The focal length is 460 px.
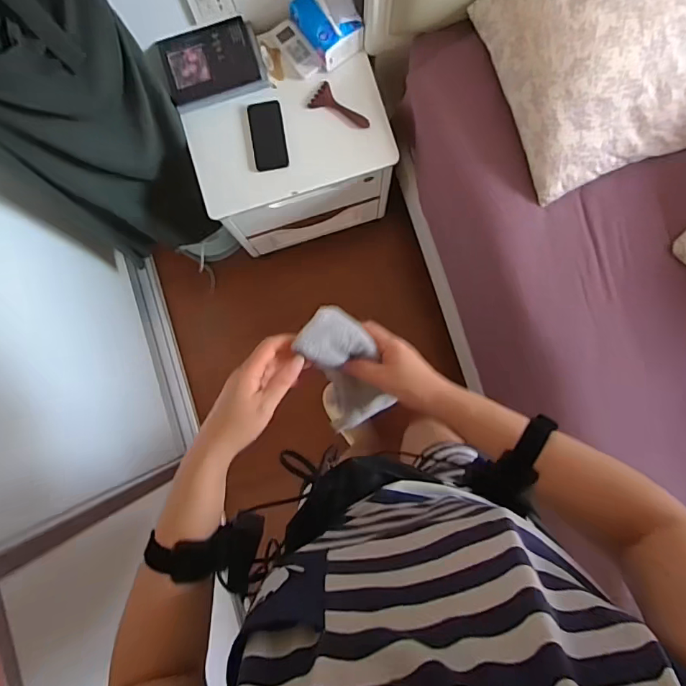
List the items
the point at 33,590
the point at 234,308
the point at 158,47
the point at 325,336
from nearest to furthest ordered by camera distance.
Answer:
the point at 325,336 → the point at 33,590 → the point at 158,47 → the point at 234,308

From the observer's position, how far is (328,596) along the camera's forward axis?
0.34 meters

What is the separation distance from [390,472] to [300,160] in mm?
727

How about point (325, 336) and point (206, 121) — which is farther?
point (206, 121)

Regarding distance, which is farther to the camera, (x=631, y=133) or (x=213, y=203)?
(x=213, y=203)

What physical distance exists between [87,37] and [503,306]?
896mm

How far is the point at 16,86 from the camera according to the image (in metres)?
0.68

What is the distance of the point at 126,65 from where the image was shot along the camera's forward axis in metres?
0.78

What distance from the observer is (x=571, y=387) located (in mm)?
928

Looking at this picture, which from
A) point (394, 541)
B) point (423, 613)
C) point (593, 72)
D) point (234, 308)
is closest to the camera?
point (423, 613)

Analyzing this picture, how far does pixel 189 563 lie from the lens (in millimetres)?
416

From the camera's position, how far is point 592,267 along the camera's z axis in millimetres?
908

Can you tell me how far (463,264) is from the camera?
1.06 m

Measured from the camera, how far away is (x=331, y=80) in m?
1.01

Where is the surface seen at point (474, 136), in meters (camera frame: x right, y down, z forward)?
(0.269, -0.419, 0.932)

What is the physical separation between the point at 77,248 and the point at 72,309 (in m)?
0.20

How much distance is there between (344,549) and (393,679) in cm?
13.4

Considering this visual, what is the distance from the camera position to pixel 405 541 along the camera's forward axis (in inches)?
15.49

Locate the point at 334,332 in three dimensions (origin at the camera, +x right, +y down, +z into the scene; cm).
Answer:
(-0.9, -1.1, 47.3)

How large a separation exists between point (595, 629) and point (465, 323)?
923 millimetres

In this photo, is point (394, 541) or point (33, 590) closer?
point (394, 541)

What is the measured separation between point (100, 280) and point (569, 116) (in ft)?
3.79

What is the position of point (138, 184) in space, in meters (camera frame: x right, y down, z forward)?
(-0.452, -0.350, 1.012)
